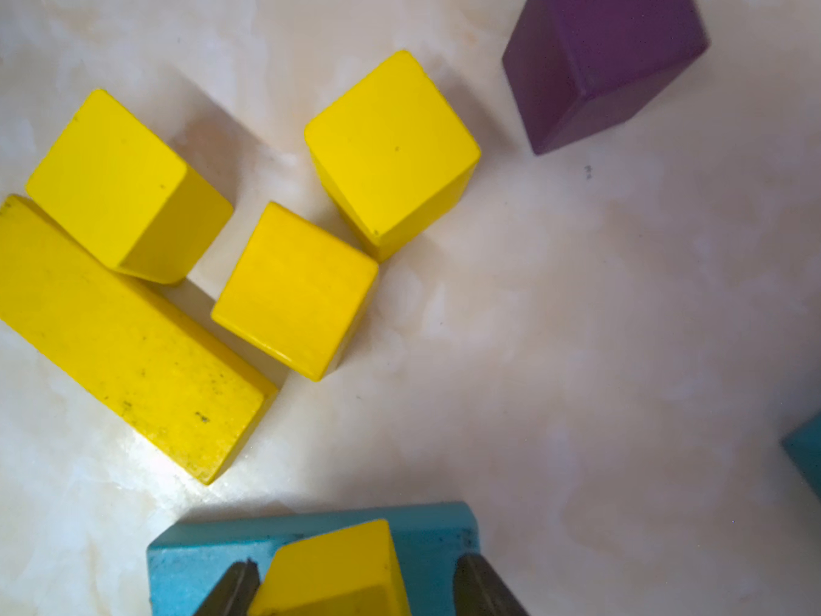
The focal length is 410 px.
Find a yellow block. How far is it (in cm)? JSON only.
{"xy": [102, 325], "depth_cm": 11.2}
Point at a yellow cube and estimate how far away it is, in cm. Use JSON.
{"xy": [114, 186], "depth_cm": 9.7}
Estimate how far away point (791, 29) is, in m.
0.12
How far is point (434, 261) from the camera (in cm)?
12.1
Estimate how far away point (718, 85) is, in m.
0.12
